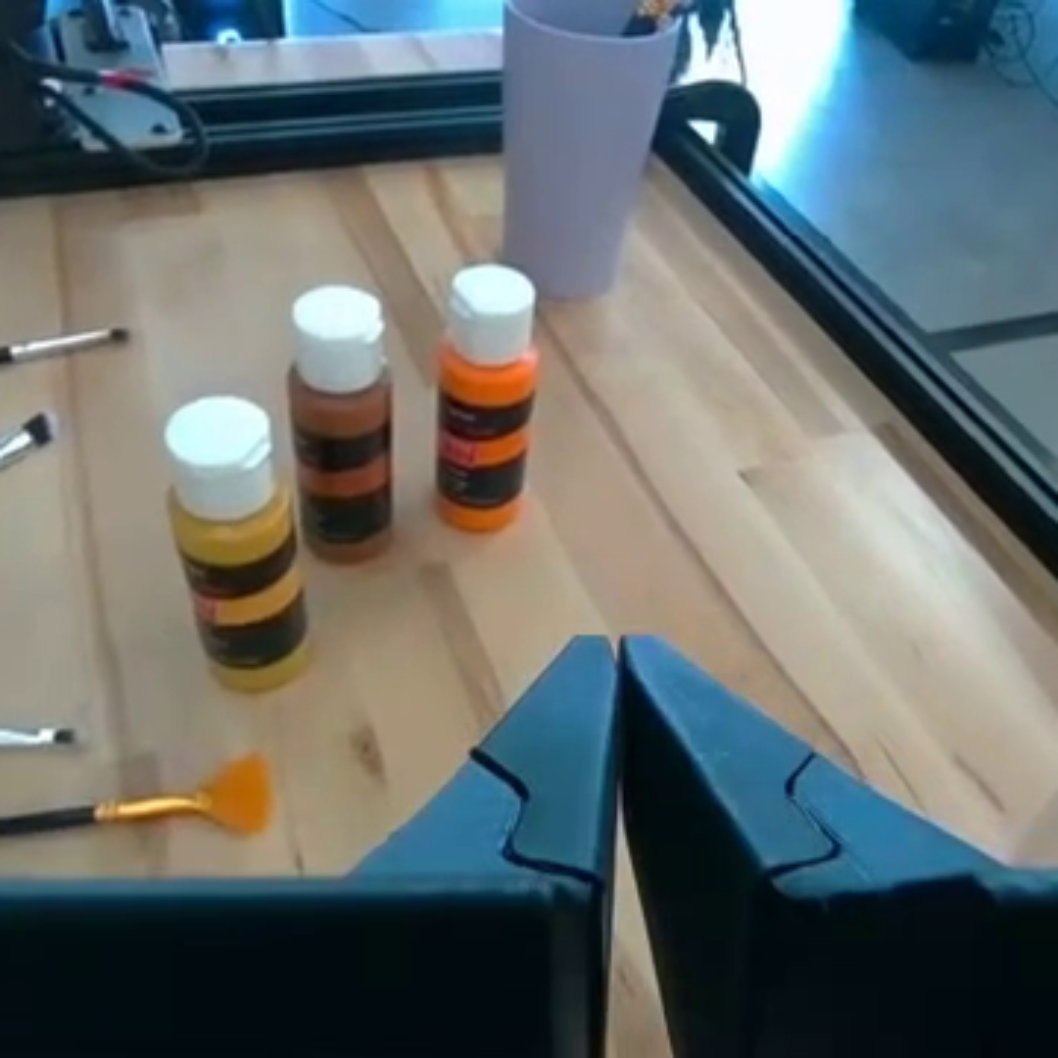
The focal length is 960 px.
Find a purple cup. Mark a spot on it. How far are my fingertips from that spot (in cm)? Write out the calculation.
Where the fingertips would meet: pixel (637, 682), depth ≈ 10.9 cm
Purple cup: pixel (586, 74), depth ≈ 39.3 cm
Forward = object depth − fingertip depth = 39.3 − 10.9 = 28.4 cm
Right of the fingertips ≈ 0.7 cm
Down from the fingertips ≈ -20.2 cm
Straight-line distance = √(forward² + right² + down²) = √(28.4² + 0.7² + (-20.2)²) = 34.9 cm
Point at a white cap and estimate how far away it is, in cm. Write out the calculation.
Position in the image: (495, 295)
Edges: (492, 265), (492, 365)
Apparent span = 365 − 265 = 100 px
Physical span ≈ 3.2 cm
Depth = focal length × physical span ÷ apparent span = 960 × 3.2 ÷ 100 = 30.7 cm
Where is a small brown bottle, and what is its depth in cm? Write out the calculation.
Position in the image: (336, 377)
Edges: (292, 425), (389, 423)
Apparent span = √((389 − 292)² + (425 − 423)²) = 97 px
Physical span ≈ 3.1 cm
Depth = focal length × physical span ÷ apparent span = 960 × 3.1 ÷ 97 = 30.7 cm
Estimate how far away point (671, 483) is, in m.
0.40
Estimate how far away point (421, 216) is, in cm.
52.0
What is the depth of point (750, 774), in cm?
7.2
